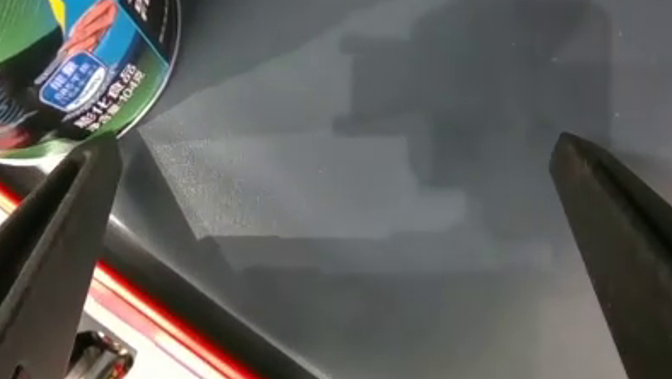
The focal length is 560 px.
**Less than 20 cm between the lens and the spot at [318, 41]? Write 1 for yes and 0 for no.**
1

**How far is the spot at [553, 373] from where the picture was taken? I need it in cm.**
14.9 cm.

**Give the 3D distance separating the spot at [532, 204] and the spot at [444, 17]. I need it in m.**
0.052 m.

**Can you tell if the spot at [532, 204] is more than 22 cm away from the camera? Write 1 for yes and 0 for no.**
0

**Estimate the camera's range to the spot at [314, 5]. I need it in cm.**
14.2 cm.

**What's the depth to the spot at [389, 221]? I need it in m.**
0.145 m.

